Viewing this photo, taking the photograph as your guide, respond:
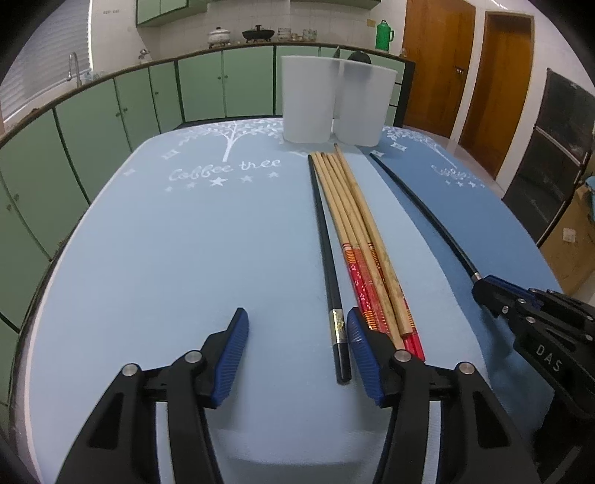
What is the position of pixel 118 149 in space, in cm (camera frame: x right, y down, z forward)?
(-118.5, -68.4, 104.2)

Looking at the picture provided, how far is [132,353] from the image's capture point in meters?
0.101

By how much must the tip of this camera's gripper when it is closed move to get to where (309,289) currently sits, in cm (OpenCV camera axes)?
(0.8, -1.2, 0.9)

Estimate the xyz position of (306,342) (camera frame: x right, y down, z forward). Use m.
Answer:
(0.005, 0.048, 0.117)

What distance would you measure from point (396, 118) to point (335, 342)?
2.242 meters

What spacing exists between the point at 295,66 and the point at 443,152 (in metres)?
0.303

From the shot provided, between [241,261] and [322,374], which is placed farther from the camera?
[241,261]

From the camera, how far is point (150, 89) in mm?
1162

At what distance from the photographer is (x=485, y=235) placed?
185 mm

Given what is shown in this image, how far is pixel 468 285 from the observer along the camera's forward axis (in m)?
0.143

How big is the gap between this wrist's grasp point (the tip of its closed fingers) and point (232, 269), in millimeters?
52

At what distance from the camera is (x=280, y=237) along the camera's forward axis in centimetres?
16.7

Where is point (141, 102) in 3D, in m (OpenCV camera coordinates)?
(-1.163, -1.120, 1.122)

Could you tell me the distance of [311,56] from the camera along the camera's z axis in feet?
0.617

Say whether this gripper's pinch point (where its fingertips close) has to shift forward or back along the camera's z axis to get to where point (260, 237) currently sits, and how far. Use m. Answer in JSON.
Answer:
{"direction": "forward", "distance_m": 0.036}

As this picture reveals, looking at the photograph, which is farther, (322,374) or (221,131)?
(221,131)

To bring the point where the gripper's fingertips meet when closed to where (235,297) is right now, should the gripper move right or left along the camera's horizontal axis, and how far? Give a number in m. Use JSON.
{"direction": "left", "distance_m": 0.037}

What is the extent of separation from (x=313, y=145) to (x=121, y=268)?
263mm

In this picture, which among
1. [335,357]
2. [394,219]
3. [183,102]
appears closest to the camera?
[335,357]

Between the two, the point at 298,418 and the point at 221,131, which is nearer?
the point at 298,418

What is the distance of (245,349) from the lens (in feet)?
0.369

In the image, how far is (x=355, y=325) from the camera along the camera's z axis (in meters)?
0.103

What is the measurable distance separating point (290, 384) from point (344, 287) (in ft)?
0.223

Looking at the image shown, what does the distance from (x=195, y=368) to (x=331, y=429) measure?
72 mm

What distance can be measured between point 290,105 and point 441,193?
8.47 inches

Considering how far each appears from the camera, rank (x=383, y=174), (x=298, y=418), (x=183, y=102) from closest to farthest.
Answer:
(x=298, y=418) < (x=383, y=174) < (x=183, y=102)

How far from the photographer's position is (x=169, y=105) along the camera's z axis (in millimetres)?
1499
